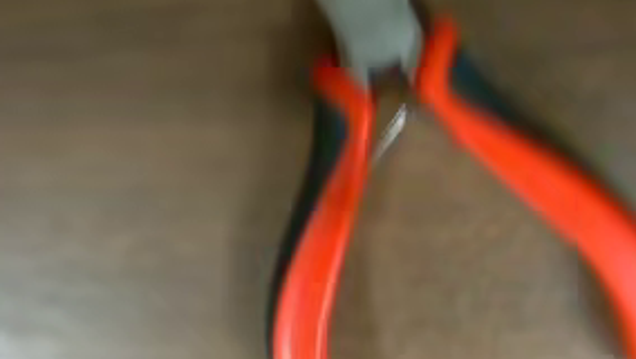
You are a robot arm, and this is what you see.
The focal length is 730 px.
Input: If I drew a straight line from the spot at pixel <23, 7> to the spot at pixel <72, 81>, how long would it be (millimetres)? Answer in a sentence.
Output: distance from the spot at pixel <23, 7> to the spot at pixel <72, 81> is roughly 16 mm
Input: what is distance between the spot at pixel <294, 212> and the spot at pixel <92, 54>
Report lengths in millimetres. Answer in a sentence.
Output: Taking depth into account, the spot at pixel <294, 212> and the spot at pixel <92, 54> are 47 mm apart.
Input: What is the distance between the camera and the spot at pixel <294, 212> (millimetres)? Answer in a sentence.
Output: The spot at pixel <294, 212> sits 129 mm from the camera.
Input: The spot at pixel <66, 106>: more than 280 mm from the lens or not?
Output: No
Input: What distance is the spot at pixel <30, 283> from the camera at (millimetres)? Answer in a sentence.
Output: The camera sees the spot at pixel <30, 283> at a depth of 148 mm.
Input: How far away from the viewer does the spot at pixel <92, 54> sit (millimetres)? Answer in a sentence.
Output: As far as I can tell, the spot at pixel <92, 54> is 133 mm from the camera.
